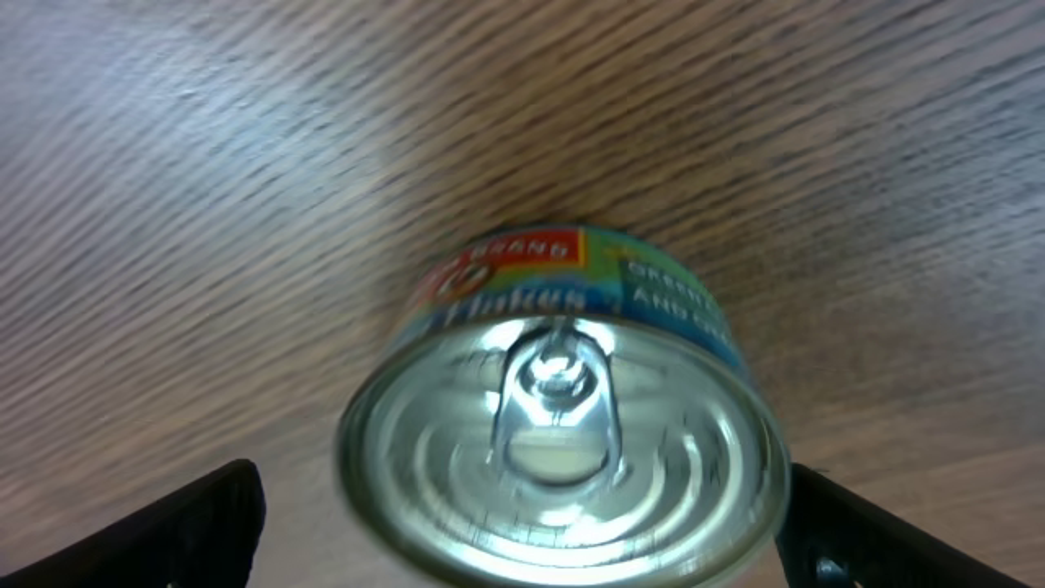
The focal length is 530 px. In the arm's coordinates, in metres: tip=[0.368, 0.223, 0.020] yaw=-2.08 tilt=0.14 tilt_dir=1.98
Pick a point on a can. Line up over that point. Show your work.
Can: at (564, 451)
Where the gripper would land: (516, 486)
Error right in the picture ~ 0.008 m
Error up in the picture ~ 0.014 m
Picture right, in the arm's axes = (cos(yaw), sin(yaw)) = (cos(-2.08), sin(-2.08)) = (-0.487, -0.873)
Picture up, in the arm's axes = (-sin(yaw), cos(yaw)) = (0.873, -0.487)
Move = error right * picture right + error up * picture up = 0.008 * (-0.487, -0.873) + 0.014 * (0.873, -0.487) = (0.008, -0.014) m
Target = tip + move = (0.368, 0.223) + (0.008, -0.014) = (0.376, 0.209) m
Distance to move = sqrt(0.008**2 + (-0.014)**2) = 0.016 m
Lined up before moving (within 0.02 m)? 0.016 < 0.02, so yes
